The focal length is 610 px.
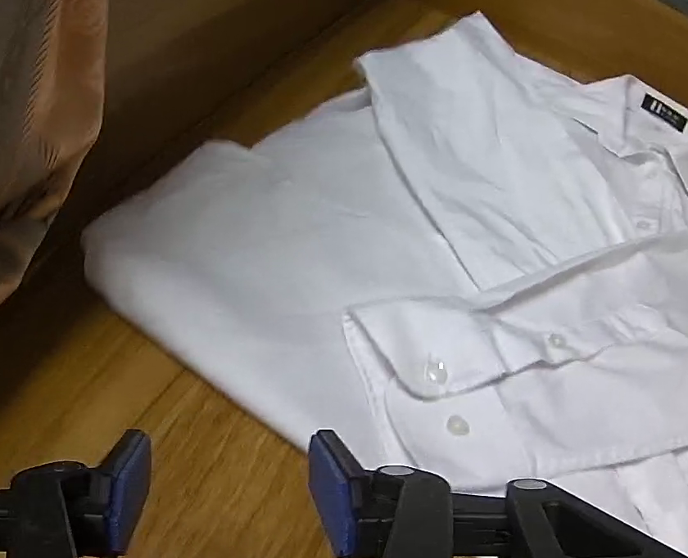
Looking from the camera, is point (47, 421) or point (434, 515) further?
point (47, 421)

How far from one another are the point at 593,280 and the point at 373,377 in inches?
6.22

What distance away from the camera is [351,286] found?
1.011 ft

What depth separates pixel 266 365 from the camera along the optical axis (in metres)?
0.262

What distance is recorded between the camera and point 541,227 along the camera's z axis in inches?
14.44

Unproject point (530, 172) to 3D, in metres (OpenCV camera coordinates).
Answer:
(0.130, -0.072, 0.406)

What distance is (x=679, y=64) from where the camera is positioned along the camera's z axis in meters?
0.622

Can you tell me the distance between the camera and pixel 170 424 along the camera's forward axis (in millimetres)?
239

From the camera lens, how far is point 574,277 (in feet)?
1.107

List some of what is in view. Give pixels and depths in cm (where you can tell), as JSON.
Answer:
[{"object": "white shirt", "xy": [486, 231], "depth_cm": 35.4}, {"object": "brown cloth", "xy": [27, 51]}]

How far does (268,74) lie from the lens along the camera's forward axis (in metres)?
0.478

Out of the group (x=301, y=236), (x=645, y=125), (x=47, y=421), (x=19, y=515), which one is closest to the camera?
(x=19, y=515)

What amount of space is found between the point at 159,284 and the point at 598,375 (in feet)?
0.726

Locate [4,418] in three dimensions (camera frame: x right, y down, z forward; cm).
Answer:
(-13.8, 5.9, 22.1)

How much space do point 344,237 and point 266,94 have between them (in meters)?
0.179

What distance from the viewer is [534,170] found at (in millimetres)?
409

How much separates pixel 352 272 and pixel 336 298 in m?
0.021
